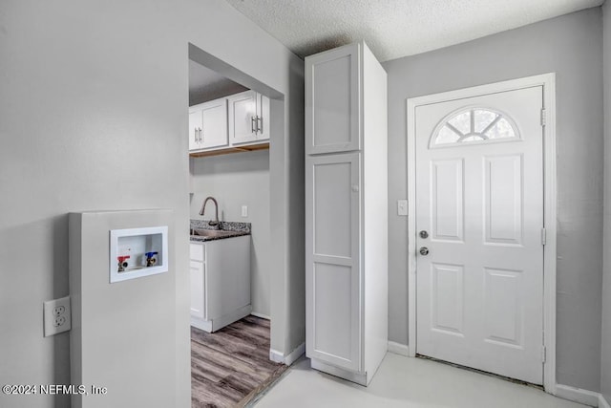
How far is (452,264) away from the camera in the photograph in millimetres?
2273

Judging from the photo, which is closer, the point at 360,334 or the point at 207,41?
the point at 207,41

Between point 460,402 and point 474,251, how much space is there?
3.35 ft

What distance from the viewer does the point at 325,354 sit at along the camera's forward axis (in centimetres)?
213

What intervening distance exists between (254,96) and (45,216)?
2.17 metres

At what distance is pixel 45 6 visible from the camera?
103cm

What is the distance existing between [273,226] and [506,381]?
6.69ft

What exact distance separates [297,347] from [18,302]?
1.91m

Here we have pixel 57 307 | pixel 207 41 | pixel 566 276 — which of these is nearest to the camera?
pixel 57 307

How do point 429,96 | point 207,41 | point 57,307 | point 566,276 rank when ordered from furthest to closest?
point 429,96, point 566,276, point 207,41, point 57,307

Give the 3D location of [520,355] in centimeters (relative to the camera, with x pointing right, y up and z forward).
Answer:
(154, -108, 205)

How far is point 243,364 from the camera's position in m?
2.29

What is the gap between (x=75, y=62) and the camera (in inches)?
43.4

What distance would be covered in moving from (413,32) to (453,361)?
8.30ft

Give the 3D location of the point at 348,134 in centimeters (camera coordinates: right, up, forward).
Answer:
(31, 49, 202)

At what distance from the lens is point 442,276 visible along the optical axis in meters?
2.31

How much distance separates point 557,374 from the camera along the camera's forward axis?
193 centimetres

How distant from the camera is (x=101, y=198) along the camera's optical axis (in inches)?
46.3

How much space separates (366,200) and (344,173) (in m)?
0.25

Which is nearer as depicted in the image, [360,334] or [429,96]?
[360,334]

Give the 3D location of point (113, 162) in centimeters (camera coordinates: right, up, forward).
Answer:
(-81, 17, 121)

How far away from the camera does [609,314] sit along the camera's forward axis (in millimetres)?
1729

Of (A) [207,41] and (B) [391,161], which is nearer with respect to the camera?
(A) [207,41]
